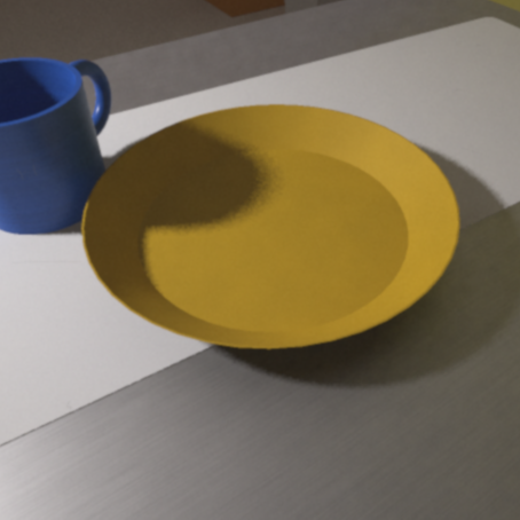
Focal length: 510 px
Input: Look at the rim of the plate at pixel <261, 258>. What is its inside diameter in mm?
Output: 202
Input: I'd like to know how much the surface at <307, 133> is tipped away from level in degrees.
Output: 42
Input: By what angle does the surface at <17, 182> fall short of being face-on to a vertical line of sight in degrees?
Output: 88
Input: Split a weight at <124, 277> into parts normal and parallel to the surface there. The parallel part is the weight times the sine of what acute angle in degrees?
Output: 42
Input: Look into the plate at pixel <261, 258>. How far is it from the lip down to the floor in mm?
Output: 21
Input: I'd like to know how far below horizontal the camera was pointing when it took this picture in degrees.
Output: 46
